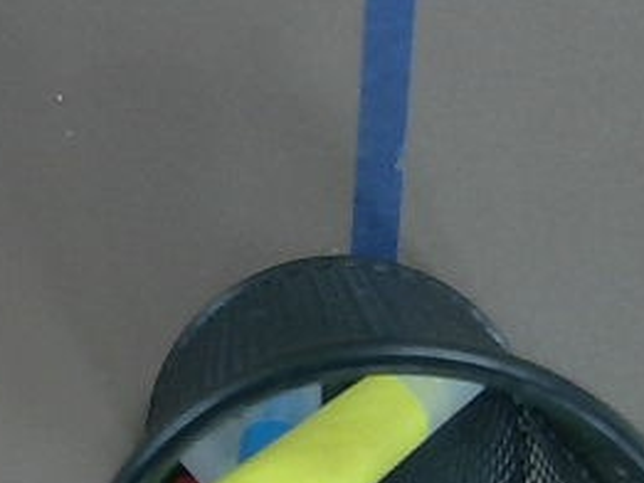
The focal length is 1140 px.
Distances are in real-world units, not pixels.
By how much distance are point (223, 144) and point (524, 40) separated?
63 millimetres

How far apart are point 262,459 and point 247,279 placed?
0.070 metres

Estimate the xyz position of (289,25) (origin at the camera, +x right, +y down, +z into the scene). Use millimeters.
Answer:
(-7, -44, 236)

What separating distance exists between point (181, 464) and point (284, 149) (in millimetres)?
81

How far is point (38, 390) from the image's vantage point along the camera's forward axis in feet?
0.799

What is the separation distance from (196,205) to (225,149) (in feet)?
0.044

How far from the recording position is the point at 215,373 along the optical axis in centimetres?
17.1

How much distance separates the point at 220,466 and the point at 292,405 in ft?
0.064

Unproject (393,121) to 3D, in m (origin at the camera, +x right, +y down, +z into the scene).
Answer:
(0.014, -0.024, 0.240)

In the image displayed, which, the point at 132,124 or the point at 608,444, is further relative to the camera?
the point at 132,124

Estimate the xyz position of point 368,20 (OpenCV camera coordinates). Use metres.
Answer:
(0.009, -0.044, 0.237)

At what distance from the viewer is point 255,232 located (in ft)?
0.793

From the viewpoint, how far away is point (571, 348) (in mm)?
249

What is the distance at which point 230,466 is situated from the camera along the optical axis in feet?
0.611

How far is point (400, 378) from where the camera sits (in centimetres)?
20.7

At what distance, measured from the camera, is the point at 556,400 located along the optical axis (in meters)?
0.155

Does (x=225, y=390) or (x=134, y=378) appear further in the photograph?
(x=134, y=378)

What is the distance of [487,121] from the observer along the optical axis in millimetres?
241

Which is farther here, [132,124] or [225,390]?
[132,124]

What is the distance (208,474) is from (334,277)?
2.20 inches

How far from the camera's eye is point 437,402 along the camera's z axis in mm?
210
